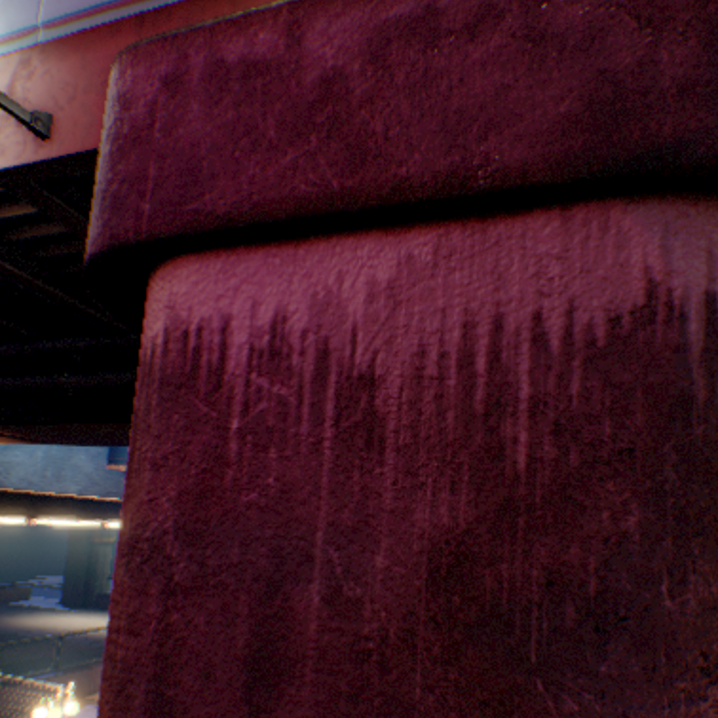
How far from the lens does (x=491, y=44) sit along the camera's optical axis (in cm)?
299

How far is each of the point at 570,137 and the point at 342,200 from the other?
1.08 metres

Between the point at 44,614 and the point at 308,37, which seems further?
the point at 44,614

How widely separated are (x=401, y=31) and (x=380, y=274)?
47.7 inches

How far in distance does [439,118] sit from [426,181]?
0.31 m

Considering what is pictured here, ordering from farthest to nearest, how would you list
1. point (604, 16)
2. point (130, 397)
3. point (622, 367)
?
1. point (130, 397)
2. point (604, 16)
3. point (622, 367)

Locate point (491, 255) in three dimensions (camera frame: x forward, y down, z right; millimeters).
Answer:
(2770, -444, 603)

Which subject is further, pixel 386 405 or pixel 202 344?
pixel 202 344

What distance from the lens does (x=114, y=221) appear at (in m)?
3.74

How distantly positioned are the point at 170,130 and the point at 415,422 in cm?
225

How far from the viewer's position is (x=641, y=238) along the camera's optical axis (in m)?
2.51

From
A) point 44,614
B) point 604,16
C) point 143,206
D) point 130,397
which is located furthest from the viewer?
point 44,614

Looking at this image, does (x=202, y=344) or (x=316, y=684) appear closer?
(x=316, y=684)

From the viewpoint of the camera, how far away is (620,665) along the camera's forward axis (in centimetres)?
206

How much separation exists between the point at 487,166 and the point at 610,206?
1.87 feet

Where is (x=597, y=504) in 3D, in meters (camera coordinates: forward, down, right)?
(2.26, 0.58, 0.95)

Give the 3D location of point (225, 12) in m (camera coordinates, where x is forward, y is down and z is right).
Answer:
(5.10, -2.52, -0.96)

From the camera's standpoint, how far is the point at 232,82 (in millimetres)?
3625

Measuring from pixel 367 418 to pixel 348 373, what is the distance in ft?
0.81

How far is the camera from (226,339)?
10.7 feet

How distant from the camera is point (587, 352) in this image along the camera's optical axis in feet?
8.06

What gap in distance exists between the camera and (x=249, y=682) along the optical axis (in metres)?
2.67

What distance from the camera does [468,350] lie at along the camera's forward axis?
268cm
